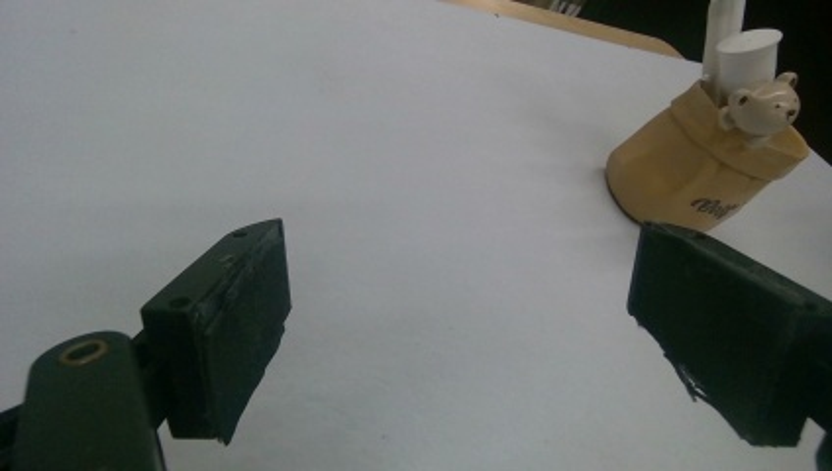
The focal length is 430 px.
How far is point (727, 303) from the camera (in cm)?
7.4
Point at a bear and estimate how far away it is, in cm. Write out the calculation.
Position in the image: (762, 108)
Opposite edges: (753, 85), (770, 135)
Size in pixels = √((770 - 753)² + (135 - 85)²) = 53 px
Physical size ≈ 2.7 cm
Distance = focal length × physical size / size in pixels = 430 × 2.7 / 53 = 21.9 cm
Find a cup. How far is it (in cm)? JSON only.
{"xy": [699, 161], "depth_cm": 24.2}
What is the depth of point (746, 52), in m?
0.22
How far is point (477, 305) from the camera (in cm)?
19.1
